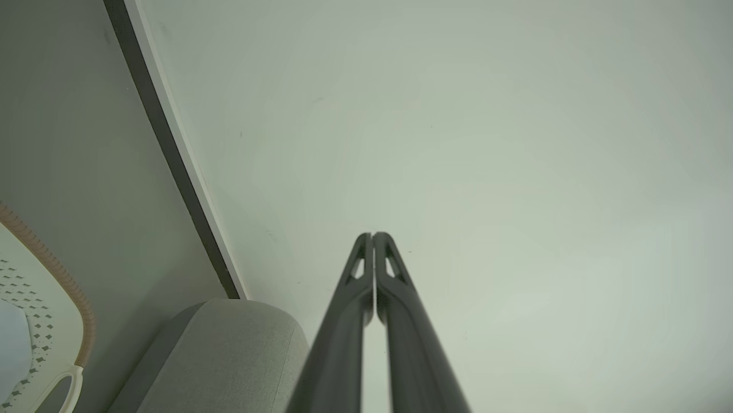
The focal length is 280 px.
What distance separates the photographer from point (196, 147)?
0.63 meters

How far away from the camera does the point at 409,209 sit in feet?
2.35

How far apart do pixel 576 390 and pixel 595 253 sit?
2.760 ft

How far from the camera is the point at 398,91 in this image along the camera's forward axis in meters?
0.56

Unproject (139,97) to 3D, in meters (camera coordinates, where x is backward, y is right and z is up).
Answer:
(-0.561, -0.472, 0.252)

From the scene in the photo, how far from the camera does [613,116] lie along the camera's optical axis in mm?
573

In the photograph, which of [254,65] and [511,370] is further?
[511,370]

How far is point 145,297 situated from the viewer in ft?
1.94

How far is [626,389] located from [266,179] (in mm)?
1715

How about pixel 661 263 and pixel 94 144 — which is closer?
pixel 94 144

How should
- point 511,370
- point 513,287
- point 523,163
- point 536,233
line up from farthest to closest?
point 511,370, point 513,287, point 536,233, point 523,163

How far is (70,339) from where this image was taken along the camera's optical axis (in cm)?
33.1

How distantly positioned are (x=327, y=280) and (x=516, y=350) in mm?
814

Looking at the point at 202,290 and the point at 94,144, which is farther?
the point at 202,290

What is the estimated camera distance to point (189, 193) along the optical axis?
0.70 metres

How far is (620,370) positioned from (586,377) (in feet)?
0.48

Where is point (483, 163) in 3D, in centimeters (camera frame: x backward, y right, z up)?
(-64.1, 27.0, 12.6)

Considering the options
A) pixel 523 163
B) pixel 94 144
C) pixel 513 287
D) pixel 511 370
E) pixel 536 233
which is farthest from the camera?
pixel 511 370

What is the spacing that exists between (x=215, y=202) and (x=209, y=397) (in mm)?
441

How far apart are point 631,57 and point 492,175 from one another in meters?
0.33

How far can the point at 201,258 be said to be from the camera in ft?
2.60

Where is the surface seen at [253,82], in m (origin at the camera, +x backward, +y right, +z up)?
(-0.549, -0.225, 0.271)

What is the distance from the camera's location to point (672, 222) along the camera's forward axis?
0.72m
